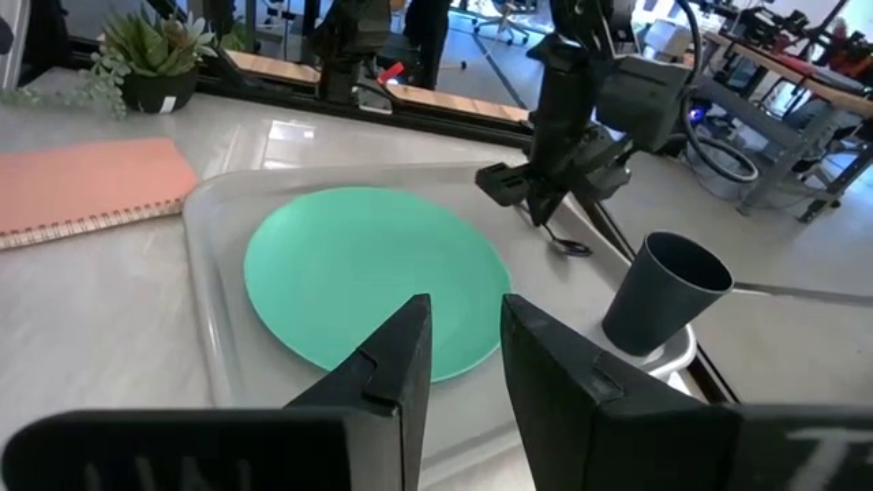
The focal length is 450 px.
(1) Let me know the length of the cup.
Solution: 4.7 in
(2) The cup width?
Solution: 2.8 in
